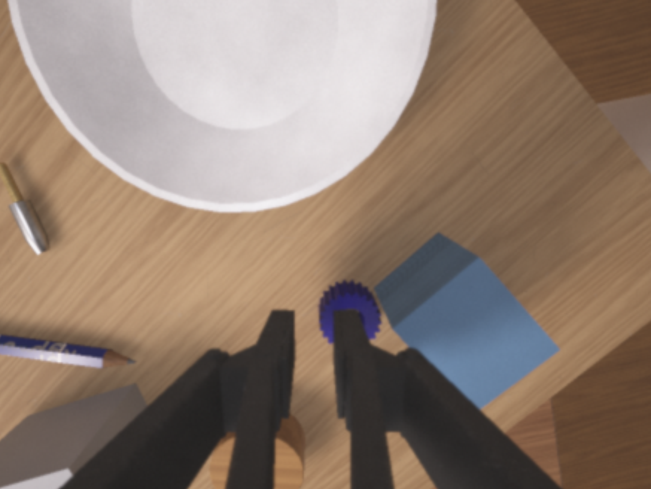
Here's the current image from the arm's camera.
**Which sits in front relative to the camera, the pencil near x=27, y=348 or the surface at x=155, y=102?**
the surface at x=155, y=102

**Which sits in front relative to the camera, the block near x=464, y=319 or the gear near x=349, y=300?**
the block

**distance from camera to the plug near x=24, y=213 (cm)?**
14.9 cm

